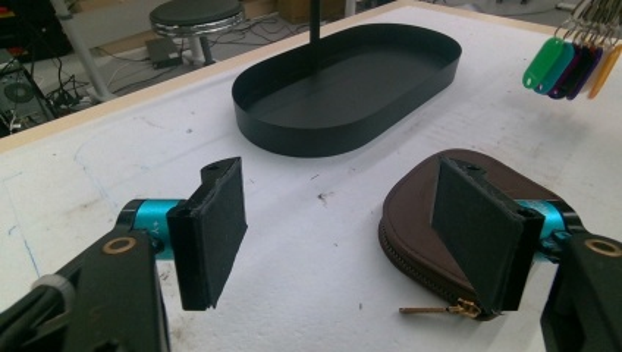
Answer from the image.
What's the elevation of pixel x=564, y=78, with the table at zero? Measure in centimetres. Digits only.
4.1
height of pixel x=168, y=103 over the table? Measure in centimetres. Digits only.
0.0
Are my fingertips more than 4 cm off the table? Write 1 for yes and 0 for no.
1
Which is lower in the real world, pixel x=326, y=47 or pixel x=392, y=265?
pixel x=392, y=265
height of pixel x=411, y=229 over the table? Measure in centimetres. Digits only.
2.5
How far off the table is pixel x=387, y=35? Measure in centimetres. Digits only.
1.9
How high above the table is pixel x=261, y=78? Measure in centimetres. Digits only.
1.8
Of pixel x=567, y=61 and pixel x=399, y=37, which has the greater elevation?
pixel x=567, y=61
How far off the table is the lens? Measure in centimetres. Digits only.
17.4
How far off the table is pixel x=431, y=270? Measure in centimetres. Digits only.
2.1
